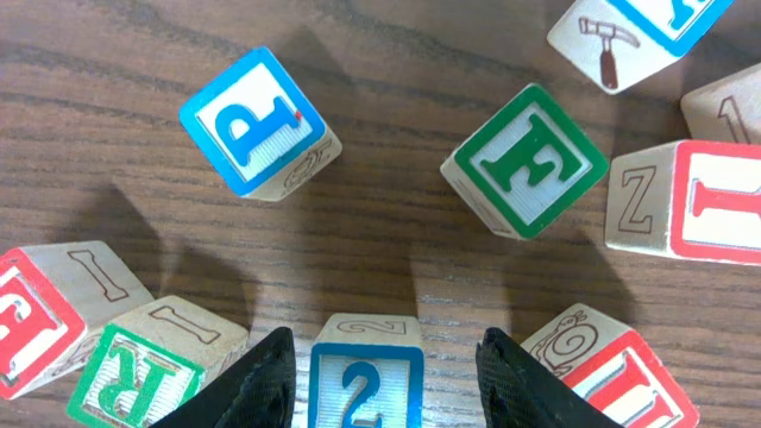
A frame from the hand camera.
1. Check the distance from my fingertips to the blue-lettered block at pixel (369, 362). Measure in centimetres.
0.6 cm
